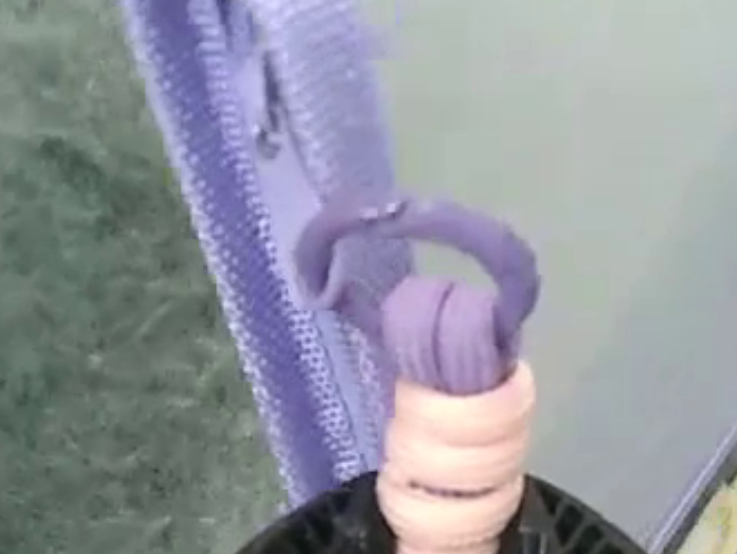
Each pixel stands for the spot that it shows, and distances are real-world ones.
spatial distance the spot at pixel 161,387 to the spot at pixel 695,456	14.4 cm
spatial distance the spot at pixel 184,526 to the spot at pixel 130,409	3.3 cm
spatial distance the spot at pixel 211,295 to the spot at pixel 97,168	4.3 cm
